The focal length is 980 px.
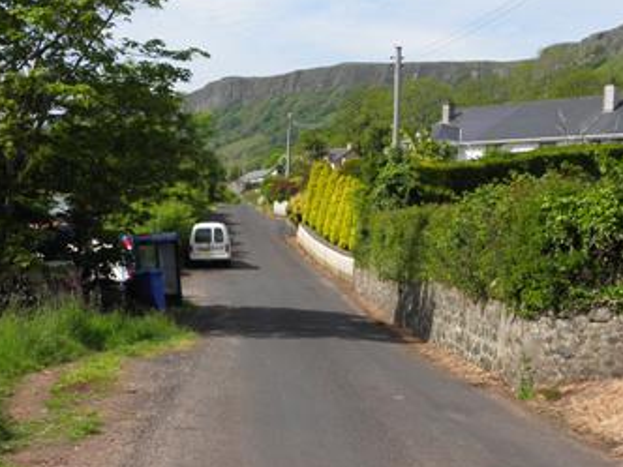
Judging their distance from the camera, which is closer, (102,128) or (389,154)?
(102,128)

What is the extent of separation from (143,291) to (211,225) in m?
20.9

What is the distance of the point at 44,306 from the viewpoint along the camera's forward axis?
16789 mm

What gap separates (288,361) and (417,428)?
6138 mm

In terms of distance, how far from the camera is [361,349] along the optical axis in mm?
18288

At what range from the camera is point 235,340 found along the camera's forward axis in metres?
19.4

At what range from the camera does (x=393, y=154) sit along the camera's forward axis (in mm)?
36117

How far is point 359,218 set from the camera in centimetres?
3543

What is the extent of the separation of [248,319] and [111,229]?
412 cm

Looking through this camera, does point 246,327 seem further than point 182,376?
Yes

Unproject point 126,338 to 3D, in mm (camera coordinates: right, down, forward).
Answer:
(-3296, 1874, 17366)

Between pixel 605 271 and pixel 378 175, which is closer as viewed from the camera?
pixel 605 271

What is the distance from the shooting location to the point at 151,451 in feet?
27.8

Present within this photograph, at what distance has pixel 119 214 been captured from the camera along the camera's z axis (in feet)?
75.3

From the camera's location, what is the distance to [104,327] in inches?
675

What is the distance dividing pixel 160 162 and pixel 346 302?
10618 millimetres

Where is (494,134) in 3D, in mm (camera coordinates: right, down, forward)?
(14291, -7819, 78332)

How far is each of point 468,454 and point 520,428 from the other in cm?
200

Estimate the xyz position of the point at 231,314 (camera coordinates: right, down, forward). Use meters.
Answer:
(-2.11, 2.12, 25.82)

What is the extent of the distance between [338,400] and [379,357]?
5.68m

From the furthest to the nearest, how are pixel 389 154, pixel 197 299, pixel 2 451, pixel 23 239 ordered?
pixel 389 154, pixel 197 299, pixel 23 239, pixel 2 451

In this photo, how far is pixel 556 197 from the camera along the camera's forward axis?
12922 millimetres

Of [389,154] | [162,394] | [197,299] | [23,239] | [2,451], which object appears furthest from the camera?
[389,154]
